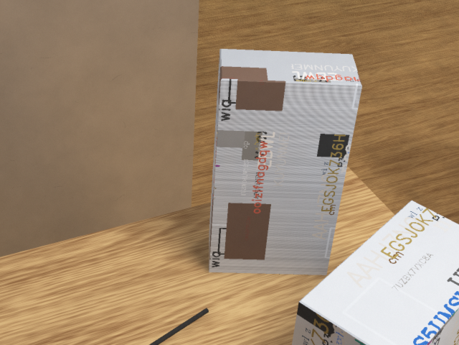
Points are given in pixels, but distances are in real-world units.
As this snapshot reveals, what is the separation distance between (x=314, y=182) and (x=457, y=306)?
0.13 m

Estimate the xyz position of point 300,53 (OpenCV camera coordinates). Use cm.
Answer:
(4.6, -7.7, 50.2)

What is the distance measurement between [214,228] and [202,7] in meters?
2.10

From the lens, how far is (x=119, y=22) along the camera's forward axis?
90.3 cm

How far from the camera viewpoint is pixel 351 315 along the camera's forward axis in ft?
1.44

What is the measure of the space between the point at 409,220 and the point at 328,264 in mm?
83

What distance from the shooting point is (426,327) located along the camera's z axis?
0.43 m

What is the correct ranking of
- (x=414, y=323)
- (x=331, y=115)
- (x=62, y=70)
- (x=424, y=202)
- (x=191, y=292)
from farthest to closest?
(x=424, y=202) → (x=62, y=70) → (x=191, y=292) → (x=331, y=115) → (x=414, y=323)

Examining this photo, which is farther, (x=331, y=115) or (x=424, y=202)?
(x=424, y=202)

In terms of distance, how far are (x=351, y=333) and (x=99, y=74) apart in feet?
1.93

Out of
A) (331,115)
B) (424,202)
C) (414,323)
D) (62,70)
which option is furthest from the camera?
(424,202)

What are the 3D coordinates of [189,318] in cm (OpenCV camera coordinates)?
(-2.7, 10.0, 53.3)

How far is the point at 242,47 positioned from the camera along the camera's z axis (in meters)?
2.36

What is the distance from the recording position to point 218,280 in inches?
22.17

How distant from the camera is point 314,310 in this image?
0.44 m

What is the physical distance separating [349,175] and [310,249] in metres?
0.14

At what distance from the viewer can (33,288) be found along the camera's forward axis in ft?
1.79

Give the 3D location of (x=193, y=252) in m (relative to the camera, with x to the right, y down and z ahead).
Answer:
(-0.027, 0.061, 0.585)

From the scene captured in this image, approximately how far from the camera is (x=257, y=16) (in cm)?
253.5

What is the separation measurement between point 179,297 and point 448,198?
1388mm

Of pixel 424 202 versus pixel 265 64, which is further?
pixel 424 202

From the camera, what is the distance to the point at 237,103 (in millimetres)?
481
